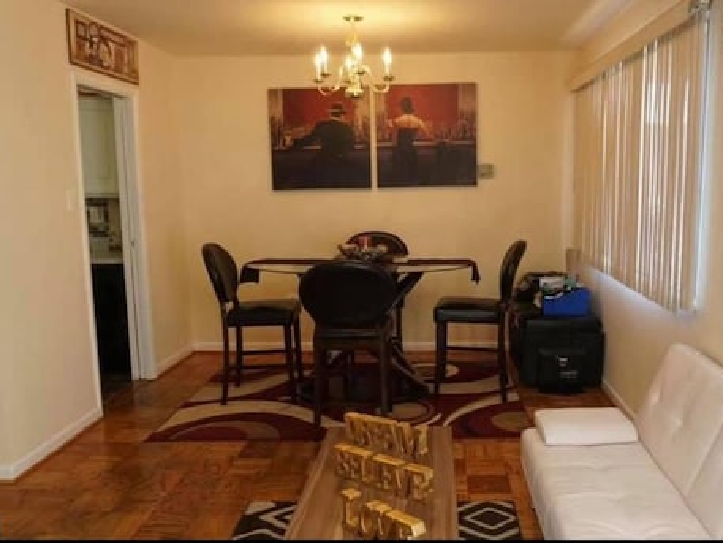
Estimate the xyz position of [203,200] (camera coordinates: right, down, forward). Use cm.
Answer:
(-124, -56, 528)

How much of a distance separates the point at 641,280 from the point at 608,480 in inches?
57.0

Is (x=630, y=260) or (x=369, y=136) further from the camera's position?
(x=369, y=136)

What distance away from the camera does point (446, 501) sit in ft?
5.46

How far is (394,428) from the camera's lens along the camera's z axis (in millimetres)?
2057

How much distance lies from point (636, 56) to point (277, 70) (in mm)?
2781

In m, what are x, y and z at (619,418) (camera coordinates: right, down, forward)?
(0.99, 0.57, 2.44)

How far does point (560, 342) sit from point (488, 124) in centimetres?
188

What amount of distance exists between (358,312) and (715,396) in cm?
180

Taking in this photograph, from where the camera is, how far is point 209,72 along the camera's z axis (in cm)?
514

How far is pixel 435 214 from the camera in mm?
5089

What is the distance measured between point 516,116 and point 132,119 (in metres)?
2.75

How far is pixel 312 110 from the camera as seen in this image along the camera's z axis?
5.05 meters

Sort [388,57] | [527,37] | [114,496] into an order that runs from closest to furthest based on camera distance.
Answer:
[114,496], [388,57], [527,37]

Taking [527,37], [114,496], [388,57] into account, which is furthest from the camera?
[527,37]

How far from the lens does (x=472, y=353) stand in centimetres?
501

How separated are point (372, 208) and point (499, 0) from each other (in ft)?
6.71

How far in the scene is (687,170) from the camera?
260 centimetres

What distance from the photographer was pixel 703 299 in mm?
2544

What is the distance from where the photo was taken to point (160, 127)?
487 cm

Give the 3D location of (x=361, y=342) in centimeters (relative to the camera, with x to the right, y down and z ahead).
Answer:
(0, 38, 345)

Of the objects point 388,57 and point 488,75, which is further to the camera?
point 488,75

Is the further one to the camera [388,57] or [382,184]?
[382,184]
